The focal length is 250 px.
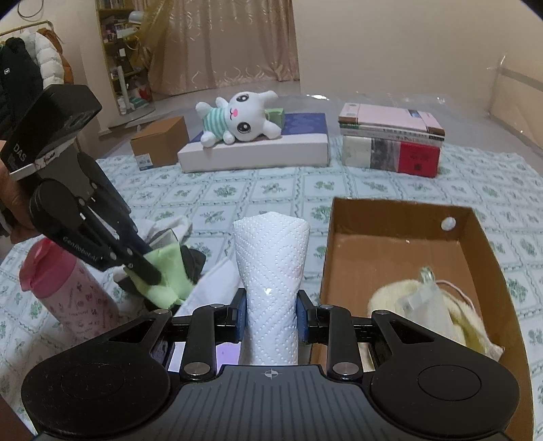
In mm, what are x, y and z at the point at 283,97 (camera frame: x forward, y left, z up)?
(1159, -65, 696)

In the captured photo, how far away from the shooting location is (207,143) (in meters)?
0.543

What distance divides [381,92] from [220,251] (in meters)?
1.283

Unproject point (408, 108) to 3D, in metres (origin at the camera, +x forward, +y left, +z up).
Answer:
(0.954, -0.645, 0.591)

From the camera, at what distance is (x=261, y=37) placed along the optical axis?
1.567m

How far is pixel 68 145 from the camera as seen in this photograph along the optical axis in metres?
0.158

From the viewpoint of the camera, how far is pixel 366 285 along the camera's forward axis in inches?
11.55

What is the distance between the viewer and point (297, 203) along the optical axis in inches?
17.44

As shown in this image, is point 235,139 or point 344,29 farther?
point 344,29

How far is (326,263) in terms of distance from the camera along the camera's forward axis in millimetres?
254

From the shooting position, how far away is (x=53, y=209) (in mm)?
130

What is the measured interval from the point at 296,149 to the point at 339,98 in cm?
76.5

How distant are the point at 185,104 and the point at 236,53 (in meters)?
0.680

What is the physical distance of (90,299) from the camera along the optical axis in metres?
0.252

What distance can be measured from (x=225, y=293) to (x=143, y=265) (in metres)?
0.081

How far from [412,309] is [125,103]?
2.017 metres

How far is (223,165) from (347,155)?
0.282 m

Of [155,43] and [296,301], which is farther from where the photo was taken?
[155,43]

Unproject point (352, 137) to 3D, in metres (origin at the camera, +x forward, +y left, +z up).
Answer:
(0.496, -0.174, 0.207)

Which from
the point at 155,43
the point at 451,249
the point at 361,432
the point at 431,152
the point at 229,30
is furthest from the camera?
the point at 229,30

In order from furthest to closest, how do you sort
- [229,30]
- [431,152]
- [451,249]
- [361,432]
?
[229,30], [431,152], [451,249], [361,432]

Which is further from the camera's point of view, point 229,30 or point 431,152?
point 229,30

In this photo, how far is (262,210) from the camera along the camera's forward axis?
0.440 m
